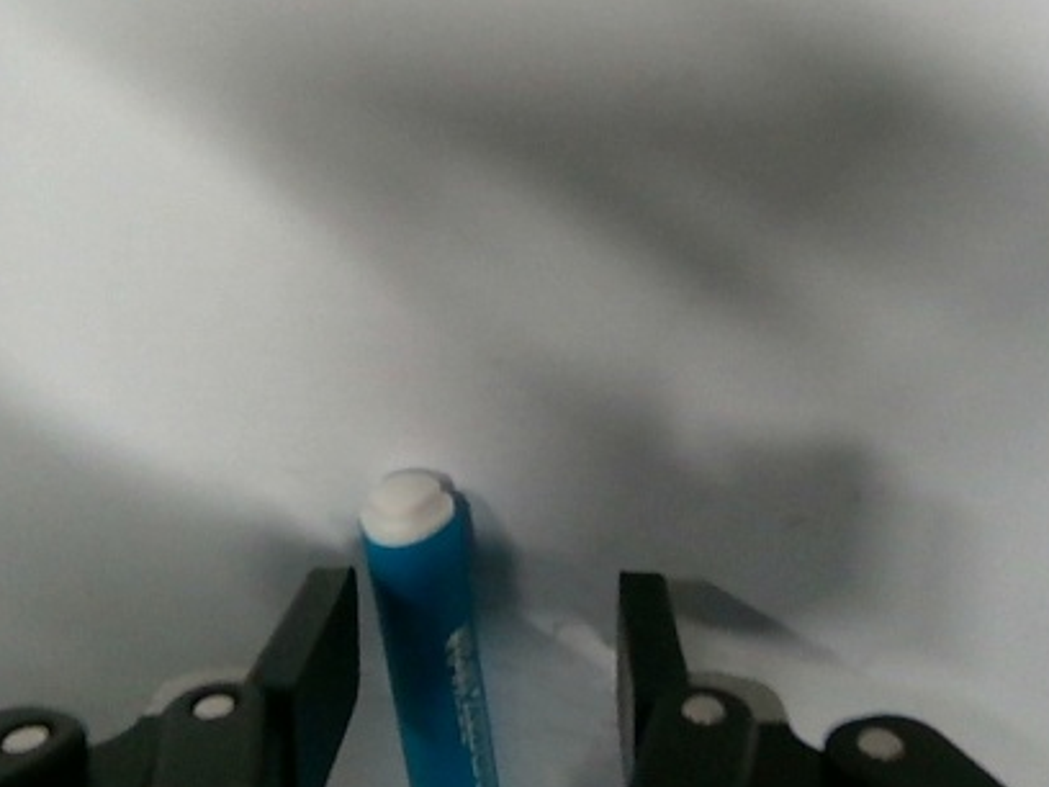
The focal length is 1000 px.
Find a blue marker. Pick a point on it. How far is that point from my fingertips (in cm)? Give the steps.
Where the fingertips would meet: pixel (493, 631), depth ≈ 16.4 cm
Blue marker: pixel (430, 680), depth ≈ 16.3 cm
Forward = object depth − fingertip depth = 16.3 − 16.4 = -0.1 cm
Right of the fingertips ≈ -1.0 cm
Down from the fingertips ≈ 0.8 cm
Total distance = √(forward² + right² + down²) = √((-0.1)² + (-1.0)² + 0.8²) = 1.3 cm
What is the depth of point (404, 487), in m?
0.162
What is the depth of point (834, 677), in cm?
16.7
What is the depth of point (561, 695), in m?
0.175
